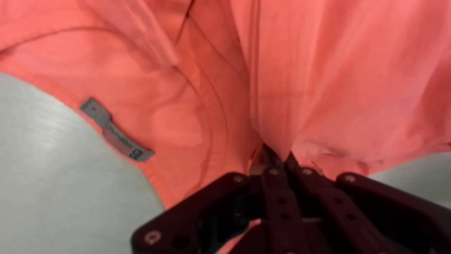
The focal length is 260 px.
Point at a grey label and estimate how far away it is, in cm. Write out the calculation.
Pixel: (121, 141)
Edges: (83, 103), (146, 160)
Size in the image = √((146 − 83)² + (160 − 103)²) = 85 px
True size ≈ 6.4 cm
Depth = focal length × true size ÷ size in the image = 260 × 6.4 ÷ 85 = 19.6 cm
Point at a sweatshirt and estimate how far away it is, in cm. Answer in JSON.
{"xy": [278, 106], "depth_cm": 15.3}
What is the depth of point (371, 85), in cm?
17.6
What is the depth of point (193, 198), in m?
0.107
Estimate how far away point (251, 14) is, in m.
0.145
